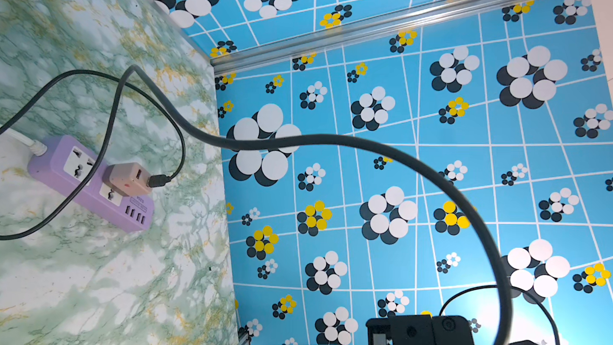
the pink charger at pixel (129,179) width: 5.6 cm
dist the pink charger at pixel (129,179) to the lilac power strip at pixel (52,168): 7.4 cm
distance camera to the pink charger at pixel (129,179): 35.6 cm
